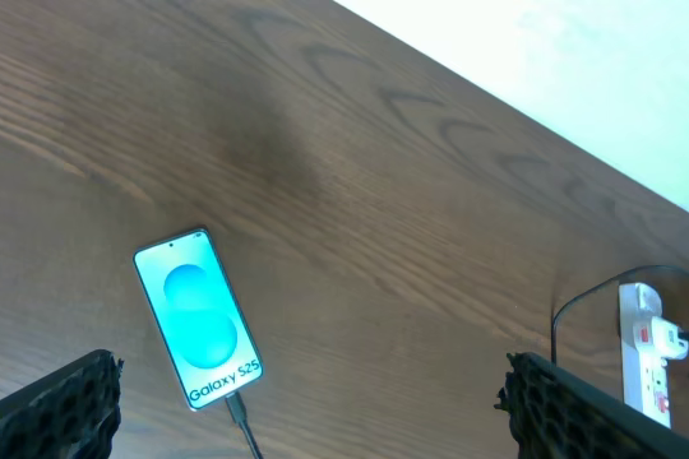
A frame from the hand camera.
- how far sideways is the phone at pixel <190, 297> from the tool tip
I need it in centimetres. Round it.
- left by 11 centimetres
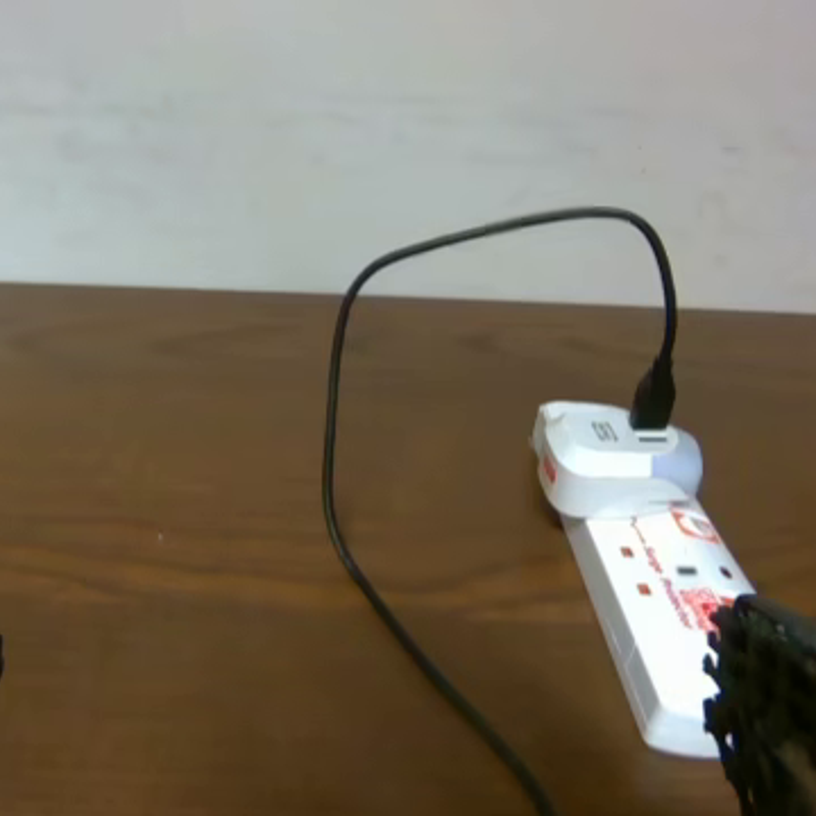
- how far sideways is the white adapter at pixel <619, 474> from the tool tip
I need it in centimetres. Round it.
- right by 13 centimetres
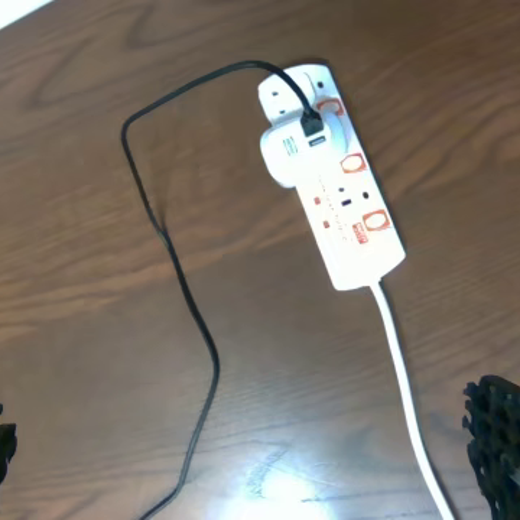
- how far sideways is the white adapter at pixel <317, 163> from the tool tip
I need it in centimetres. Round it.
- right by 8 centimetres
